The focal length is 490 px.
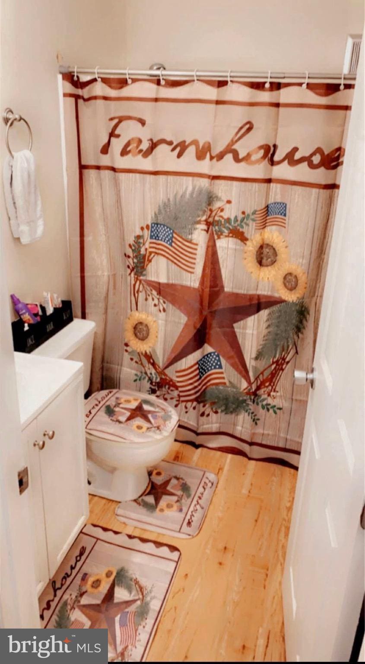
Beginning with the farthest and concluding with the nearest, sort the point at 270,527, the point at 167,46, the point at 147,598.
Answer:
the point at 167,46 > the point at 270,527 > the point at 147,598

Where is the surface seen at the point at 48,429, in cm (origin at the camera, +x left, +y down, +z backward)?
(42, 31, -155)

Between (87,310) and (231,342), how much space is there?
2.46ft

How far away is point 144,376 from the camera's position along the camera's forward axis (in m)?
2.58

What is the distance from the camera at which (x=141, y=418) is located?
2.12m

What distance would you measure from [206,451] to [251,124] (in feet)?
5.21

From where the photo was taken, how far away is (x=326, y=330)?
1327 millimetres

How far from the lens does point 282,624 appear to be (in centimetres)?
168

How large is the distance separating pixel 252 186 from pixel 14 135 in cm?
98

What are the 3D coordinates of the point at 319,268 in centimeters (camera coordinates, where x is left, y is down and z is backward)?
(-61, -28, -219)

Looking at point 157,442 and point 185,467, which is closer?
point 157,442

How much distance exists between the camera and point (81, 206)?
91.5 inches

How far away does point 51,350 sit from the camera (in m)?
1.99

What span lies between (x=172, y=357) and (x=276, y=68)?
1.49 meters

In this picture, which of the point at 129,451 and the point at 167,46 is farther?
the point at 167,46

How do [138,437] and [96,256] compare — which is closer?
[138,437]

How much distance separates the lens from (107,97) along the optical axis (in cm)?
214

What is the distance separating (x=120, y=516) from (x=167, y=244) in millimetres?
1238

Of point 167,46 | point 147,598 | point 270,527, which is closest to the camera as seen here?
point 147,598

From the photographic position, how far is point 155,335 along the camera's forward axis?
8.16 ft

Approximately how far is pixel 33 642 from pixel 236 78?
6.57 ft

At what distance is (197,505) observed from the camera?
220 cm

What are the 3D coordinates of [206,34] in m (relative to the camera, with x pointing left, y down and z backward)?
(-0.12, -1.45, -2.40)
